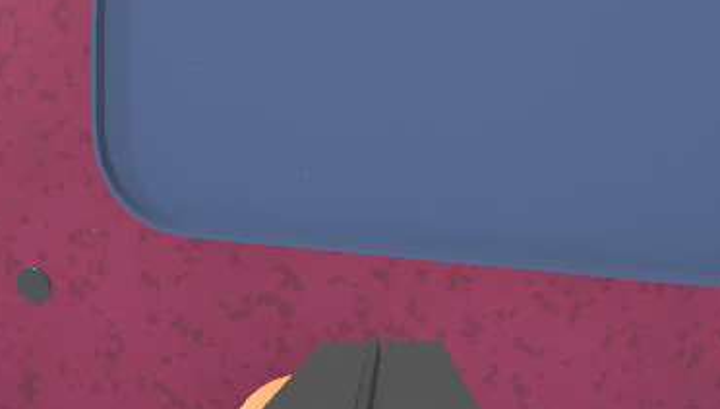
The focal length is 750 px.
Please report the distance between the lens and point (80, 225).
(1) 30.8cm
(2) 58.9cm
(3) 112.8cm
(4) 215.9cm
1
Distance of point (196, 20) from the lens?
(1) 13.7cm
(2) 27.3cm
2
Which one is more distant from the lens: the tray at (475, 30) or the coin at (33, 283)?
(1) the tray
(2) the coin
2
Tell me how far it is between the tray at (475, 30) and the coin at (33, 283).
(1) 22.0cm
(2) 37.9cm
1
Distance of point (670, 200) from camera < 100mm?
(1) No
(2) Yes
1
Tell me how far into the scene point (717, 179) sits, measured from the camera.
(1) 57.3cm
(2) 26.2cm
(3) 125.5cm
2
